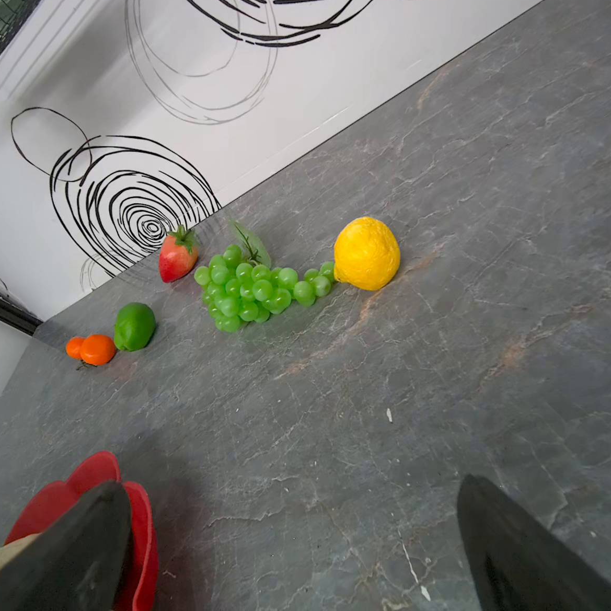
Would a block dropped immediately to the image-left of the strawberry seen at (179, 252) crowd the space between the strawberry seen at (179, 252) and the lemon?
no
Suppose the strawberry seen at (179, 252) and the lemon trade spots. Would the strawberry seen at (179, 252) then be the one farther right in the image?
yes
